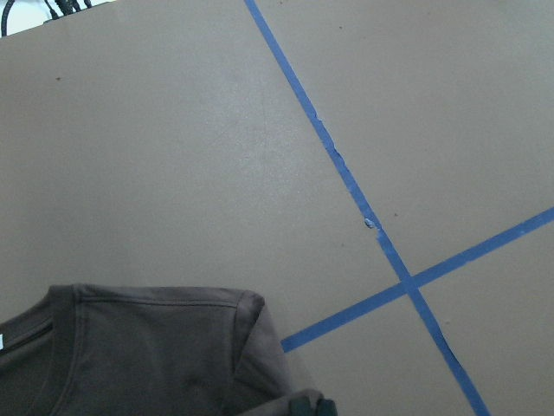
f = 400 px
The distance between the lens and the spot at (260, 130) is 0.380 m.
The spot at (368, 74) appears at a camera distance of 0.404 m.
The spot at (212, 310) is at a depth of 0.316 m.
